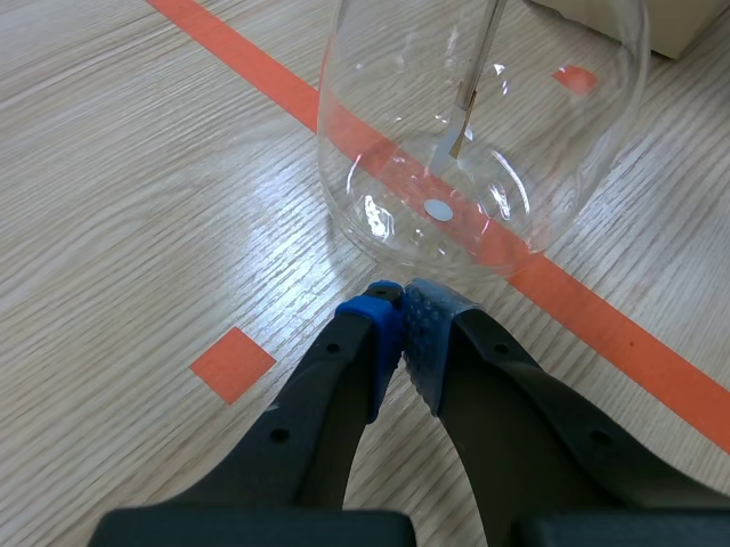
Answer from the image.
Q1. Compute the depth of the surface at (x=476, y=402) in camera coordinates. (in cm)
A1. about 9.1cm

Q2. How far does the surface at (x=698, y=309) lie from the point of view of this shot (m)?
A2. about 0.164m

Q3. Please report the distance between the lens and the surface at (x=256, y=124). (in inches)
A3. about 7.9in

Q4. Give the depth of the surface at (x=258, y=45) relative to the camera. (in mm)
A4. about 227mm

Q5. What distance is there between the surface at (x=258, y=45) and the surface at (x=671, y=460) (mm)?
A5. about 248mm

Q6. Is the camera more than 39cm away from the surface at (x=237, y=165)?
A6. nope

